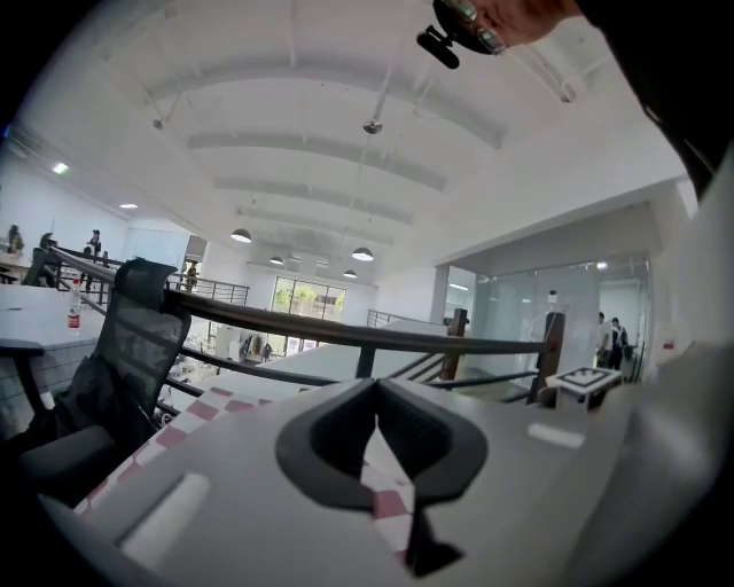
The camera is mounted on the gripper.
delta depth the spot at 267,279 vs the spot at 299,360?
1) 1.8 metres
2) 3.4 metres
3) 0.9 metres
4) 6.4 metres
2
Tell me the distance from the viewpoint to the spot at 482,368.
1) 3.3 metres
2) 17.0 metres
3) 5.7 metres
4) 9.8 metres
1
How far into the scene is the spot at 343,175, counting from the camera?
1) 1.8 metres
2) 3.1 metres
2
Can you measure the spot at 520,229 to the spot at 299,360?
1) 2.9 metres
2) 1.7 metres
1
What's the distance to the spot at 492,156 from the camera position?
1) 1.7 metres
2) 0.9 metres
1
